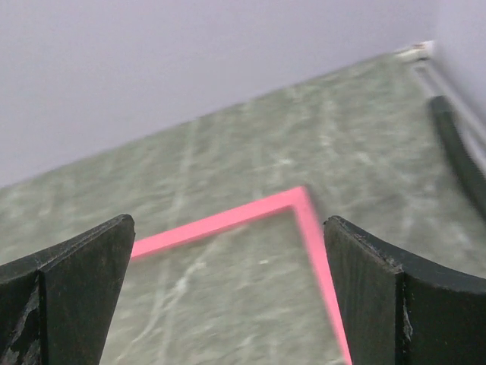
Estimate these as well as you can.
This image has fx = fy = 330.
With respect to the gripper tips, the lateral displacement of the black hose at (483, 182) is twenty-five centimetres to the right.
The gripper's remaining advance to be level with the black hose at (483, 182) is thirteen centimetres.
